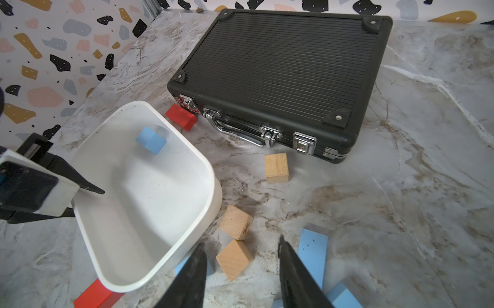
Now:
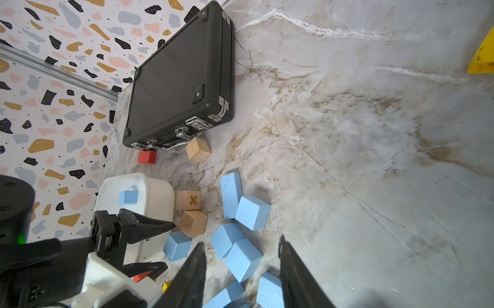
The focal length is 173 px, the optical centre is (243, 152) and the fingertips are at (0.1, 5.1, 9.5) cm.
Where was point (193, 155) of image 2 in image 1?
[275, 175]
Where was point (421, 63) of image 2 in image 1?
out of view
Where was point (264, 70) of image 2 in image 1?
[404, 138]
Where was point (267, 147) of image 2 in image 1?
[381, 233]
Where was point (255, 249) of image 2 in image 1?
out of view
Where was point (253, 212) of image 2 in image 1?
out of view
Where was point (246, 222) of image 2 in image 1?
out of view
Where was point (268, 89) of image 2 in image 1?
[403, 164]
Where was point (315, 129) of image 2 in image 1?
[462, 260]
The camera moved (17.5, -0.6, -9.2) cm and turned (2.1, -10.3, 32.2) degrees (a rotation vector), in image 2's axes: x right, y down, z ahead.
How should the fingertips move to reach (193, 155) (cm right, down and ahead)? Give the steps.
Match in image 1: (275, 175)
Lens distortion: small
Corrected for the turn = (275, 175) rotated by (-2.1, 10.3, -32.2) degrees = (317, 152)
Disparity in x = 317 - 193 = 124 px
Pixels from centre = 317 - 243 = 74 px
Depth = (focal length * move right - pixels from centre * move ahead) / disparity = (173 * 17.5 - 74 * (-9.2)) / 124 = (3027.5 - (-680.8)) / 124 = 3708.3 / 124 = 29.9 cm
Right of the camera ≈ -8.5 cm
Down from the camera ≈ 0.4 cm
Offset = (right, down, depth) - fingertips = (-8.5, 0.4, 29.9) - (0.1, 5.1, 9.5) = (-8.6, -4.7, 20.4) cm
Between the fingers? no
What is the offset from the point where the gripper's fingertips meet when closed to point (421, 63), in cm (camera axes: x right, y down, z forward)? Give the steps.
Match in image 1: out of view, so can't triangulate
Estimated depth ≈ 17.1 cm
Right of the camera ≈ 17.7 cm
Down from the camera ≈ -8.2 cm
Offset = (right, down, depth) - fingertips = (17.7, -8.2, 17.1) - (0.1, 5.1, 9.5) = (17.6, -13.3, 7.6) cm
Between the fingers? no
